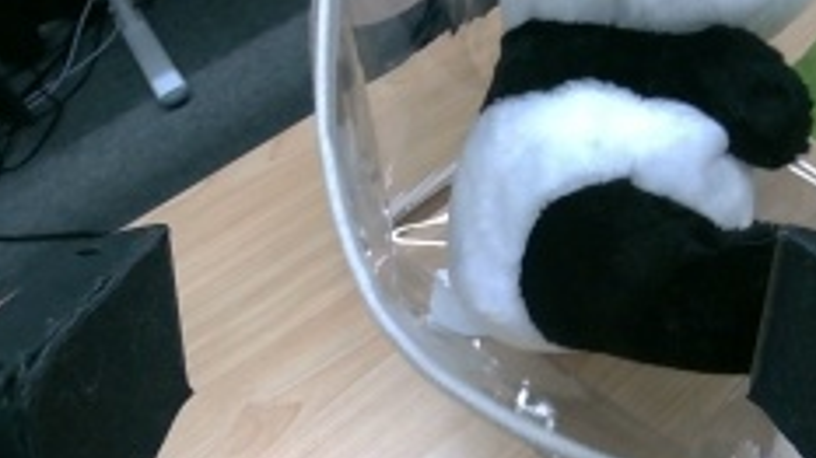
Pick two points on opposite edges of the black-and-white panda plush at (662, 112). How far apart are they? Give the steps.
Actual size ~ 10.1 cm
Endpoints: (491, 85), (805, 136)
Size in pixels = sqrt((805 - 491)**2 + (136 - 85)**2) = 318 px
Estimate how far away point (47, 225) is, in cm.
149.2
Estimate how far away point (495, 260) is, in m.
0.249
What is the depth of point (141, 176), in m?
1.519
